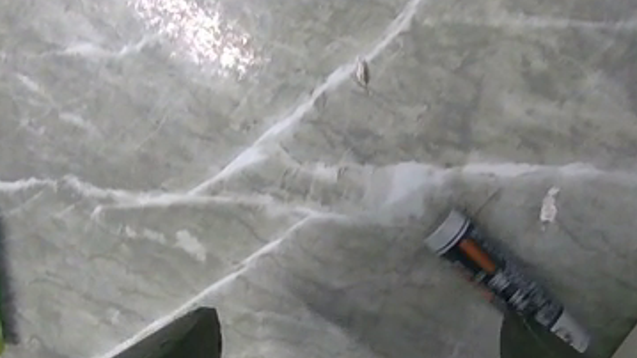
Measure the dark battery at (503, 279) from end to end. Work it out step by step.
True span: about 4.4 cm
Edge pixels: (441, 226), (585, 349)
Span in the image = sqrt((585 - 441)^2 + (349 - 226)^2) = 189 px
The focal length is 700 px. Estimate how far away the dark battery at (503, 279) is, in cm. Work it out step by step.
Depth = focal length * true span / span in the image = 700 * 4.4 / 189 = 16.3 cm
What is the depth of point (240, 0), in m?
0.140
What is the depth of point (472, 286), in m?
0.158
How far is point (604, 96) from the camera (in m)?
0.135
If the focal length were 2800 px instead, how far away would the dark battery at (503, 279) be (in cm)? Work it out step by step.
Depth = focal length * true span / span in the image = 2800 * 4.4 / 189 = 65.2 cm
